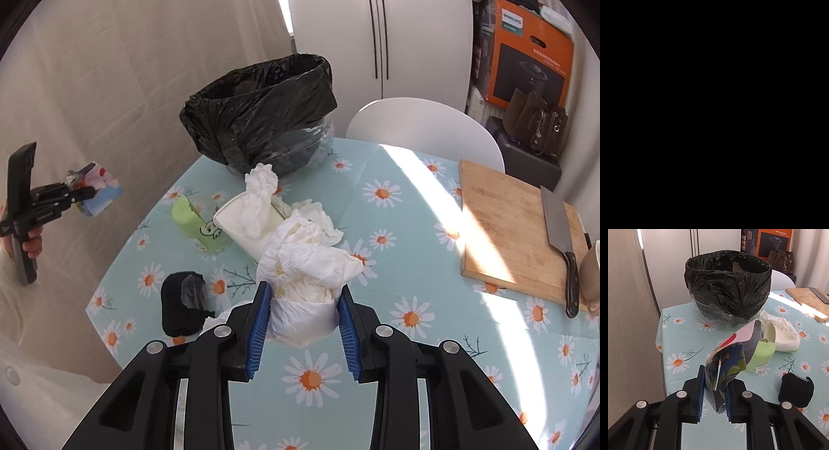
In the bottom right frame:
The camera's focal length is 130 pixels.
Compute the depth of the green container near (762, 357) in camera coordinates. In cm, please. Roughly is fine.
Answer:
25
What's the z-distance of the spot at pixel (691, 371) from the camera (cm)? Roughly is fine.
Answer:
31
Which sits closer to the camera, the crumpled colourful snack wrapper near (730, 360) or the spot at pixel (701, 304), in this frame?
Answer:
crumpled colourful snack wrapper near (730, 360)
Could you estimate how far the black trash bag near (727, 287) is from the camera (cm)? Roughly is fine.
Answer:
26
